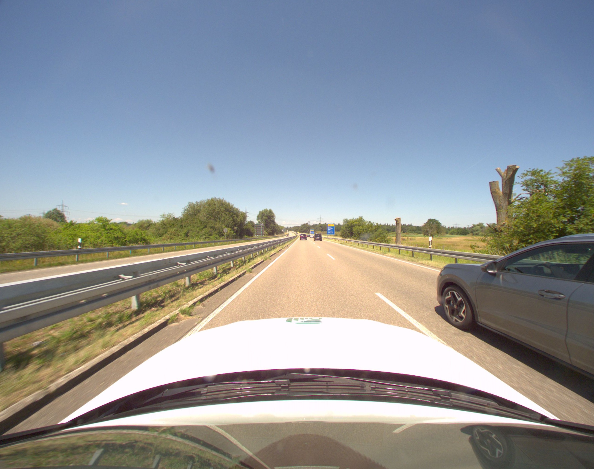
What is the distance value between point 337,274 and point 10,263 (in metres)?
16.5

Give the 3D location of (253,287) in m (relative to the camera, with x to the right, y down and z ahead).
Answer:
(-1.41, 1.58, 6.57)

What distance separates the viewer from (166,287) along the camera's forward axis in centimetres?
603

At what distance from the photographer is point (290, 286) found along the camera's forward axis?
6606 mm

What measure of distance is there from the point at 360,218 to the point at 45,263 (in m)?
50.4

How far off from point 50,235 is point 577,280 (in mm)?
22847

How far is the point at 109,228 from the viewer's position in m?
20.1

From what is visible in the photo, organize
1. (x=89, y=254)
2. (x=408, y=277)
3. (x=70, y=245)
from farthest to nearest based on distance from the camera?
1. (x=70, y=245)
2. (x=89, y=254)
3. (x=408, y=277)

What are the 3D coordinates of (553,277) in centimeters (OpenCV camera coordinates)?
(250, 44, 220)

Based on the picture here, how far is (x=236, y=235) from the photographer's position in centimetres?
5229

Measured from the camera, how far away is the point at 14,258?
33.7 ft

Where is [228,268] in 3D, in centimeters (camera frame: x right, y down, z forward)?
(-308, 150, 948)

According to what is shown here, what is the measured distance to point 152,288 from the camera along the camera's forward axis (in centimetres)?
439

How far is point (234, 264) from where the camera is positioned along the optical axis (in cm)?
1072

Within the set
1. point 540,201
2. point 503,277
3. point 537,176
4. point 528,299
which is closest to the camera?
point 528,299

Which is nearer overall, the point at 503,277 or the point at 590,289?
the point at 590,289

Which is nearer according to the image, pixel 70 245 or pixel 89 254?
pixel 89 254

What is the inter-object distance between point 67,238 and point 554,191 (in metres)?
30.5

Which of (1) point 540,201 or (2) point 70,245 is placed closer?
(1) point 540,201

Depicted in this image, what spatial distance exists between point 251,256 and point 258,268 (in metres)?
4.19

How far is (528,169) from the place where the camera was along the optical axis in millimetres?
11852

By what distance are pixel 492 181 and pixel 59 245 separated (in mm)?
30055

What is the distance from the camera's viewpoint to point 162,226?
47478 millimetres
